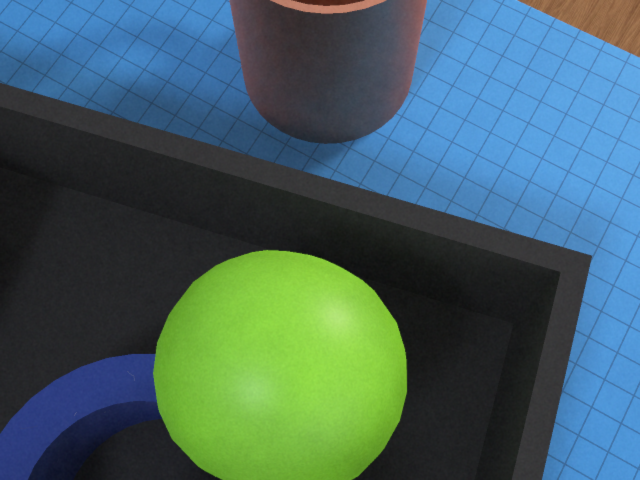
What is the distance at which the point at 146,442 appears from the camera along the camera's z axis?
12.74 inches

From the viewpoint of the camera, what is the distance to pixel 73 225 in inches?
13.92

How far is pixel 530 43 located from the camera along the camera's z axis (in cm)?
38.5

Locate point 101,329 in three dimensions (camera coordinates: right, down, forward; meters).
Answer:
(-0.089, 0.037, 0.339)

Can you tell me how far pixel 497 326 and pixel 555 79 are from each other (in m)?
0.121

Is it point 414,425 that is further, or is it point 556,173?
point 556,173

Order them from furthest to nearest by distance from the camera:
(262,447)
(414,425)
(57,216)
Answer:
1. (57,216)
2. (414,425)
3. (262,447)

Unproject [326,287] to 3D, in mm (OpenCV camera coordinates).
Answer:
(2, 13, 226)

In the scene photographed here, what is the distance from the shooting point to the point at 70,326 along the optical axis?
33.9 cm

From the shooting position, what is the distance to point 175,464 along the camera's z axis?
1.052 feet

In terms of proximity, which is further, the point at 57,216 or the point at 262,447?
the point at 57,216

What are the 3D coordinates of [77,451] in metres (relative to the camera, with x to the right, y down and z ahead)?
(-0.090, 0.078, 0.306)

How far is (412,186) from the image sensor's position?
0.362 m

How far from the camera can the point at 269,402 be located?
0.693 ft

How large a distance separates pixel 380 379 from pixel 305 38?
12.9cm

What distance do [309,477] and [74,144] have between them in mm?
155

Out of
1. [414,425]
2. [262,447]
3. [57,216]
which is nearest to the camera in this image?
[262,447]

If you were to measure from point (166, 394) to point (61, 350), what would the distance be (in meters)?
0.126

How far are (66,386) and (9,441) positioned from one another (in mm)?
25

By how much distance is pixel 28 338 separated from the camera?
338mm

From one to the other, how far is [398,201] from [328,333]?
76mm

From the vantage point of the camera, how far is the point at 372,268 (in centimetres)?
32.9
